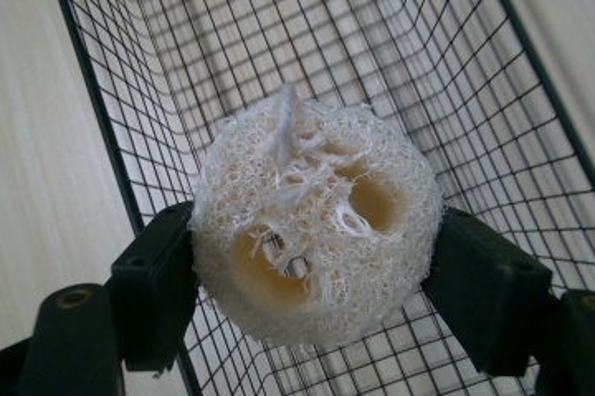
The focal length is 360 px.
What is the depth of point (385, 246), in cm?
7.1
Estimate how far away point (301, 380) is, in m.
0.19
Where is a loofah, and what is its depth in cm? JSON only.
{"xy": [316, 218], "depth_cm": 7.1}
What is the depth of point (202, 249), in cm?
7.7
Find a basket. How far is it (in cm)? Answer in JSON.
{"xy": [432, 61], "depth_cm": 19.3}
